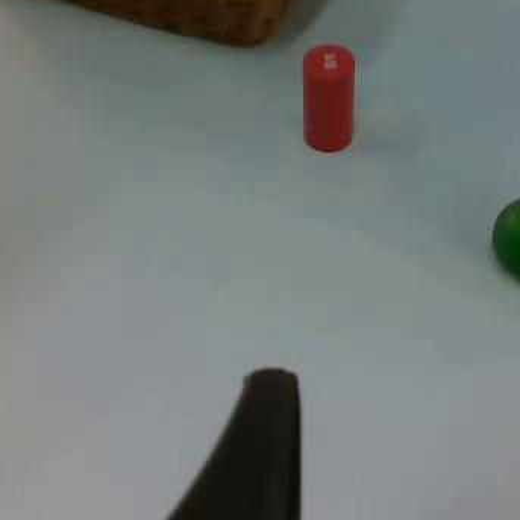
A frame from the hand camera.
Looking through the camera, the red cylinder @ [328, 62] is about 50.0 centimetres away.
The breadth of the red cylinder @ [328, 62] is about 2.8 centimetres.
